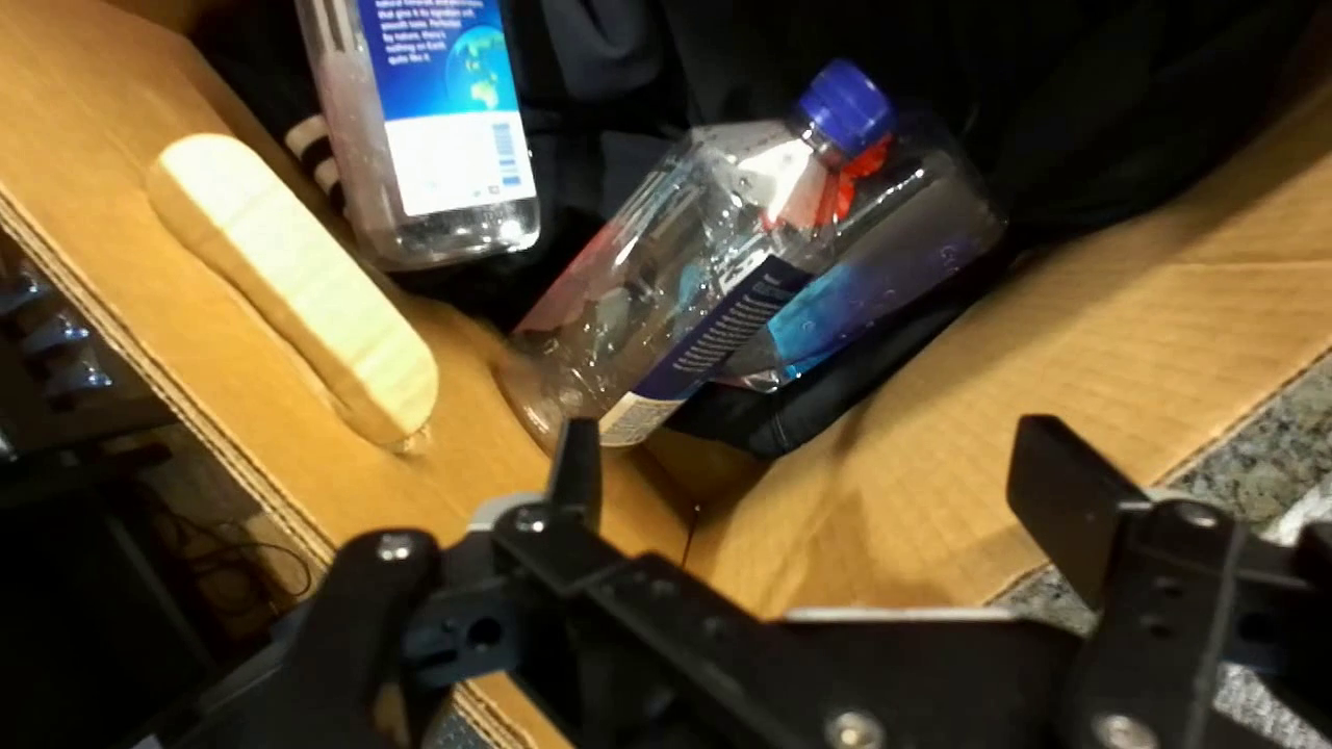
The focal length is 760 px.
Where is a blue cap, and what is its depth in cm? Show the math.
Position in the image: (844, 102)
Edges: (816, 76), (880, 140)
Size in the image = sqrt((880 - 816)**2 + (140 - 76)**2) = 91 px
Real size ~ 3.3 cm
Depth = focal length * real size / size in the image = 760 * 3.3 / 91 = 27.6 cm
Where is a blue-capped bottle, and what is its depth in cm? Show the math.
Position in the image: (714, 242)
Edges: (524, 421), (876, 88)
Size in the image = sqrt((876 - 524)**2 + (421 - 88)**2) = 485 px
Real size ~ 19.8 cm
Depth = focal length * real size / size in the image = 760 * 19.8 / 485 = 31.0 cm
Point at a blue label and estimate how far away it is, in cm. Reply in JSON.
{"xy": [774, 282], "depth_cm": 28.8}
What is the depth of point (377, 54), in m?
0.267
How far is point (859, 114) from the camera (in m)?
0.273
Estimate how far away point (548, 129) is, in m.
0.340
